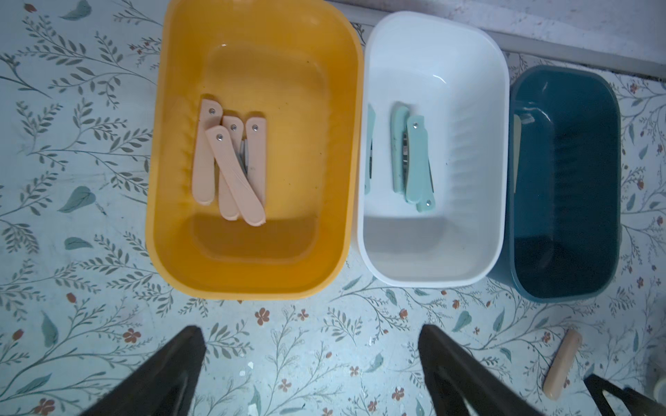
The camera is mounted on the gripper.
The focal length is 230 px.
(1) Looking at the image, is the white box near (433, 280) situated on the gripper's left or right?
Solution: right
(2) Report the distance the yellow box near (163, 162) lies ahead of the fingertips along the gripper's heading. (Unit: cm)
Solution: 11.4
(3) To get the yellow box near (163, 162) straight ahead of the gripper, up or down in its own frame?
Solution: up
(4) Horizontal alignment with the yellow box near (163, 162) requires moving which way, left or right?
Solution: left
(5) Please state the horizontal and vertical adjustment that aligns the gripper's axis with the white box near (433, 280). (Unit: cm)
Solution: right 11.7, down 8.0
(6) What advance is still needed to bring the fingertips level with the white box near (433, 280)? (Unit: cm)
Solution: 11.6
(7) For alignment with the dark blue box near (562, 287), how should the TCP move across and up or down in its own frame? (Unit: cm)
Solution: right 29.4, down 11.9
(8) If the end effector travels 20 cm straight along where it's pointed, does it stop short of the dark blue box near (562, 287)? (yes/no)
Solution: no
